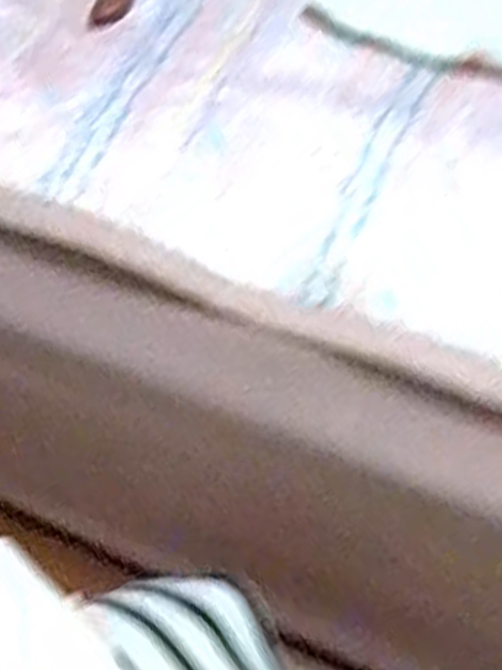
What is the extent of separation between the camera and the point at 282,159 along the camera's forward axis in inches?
14.06

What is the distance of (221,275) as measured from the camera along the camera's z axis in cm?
34.1

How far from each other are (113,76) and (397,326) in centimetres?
14.7

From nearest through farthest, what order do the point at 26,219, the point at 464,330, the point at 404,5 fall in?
the point at 464,330
the point at 26,219
the point at 404,5

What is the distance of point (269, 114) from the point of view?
1.209 feet

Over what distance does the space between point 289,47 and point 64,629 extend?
0.224m

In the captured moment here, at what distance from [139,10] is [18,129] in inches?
2.86

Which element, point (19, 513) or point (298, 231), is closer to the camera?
point (298, 231)

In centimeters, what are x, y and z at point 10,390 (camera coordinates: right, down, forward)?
(-10.1, 2.3, 41.7)

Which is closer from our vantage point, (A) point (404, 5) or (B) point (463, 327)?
(B) point (463, 327)

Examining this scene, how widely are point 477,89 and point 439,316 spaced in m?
0.092

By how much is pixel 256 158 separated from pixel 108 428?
0.122m

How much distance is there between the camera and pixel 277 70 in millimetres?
379

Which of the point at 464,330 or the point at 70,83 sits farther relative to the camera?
the point at 70,83

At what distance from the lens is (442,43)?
0.384 m

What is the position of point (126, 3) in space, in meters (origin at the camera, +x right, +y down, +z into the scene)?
(-0.049, -0.128, 0.406)

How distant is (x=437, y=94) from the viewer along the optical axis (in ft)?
1.214

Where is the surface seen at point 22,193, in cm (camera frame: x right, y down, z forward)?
(-8.1, -5.0, 35.7)

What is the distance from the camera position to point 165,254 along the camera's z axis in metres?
0.345

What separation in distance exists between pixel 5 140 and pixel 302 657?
0.790 feet

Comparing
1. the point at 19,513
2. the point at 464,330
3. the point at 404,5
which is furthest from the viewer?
the point at 19,513

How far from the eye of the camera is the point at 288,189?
352 mm

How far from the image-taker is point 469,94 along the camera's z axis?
0.367 meters
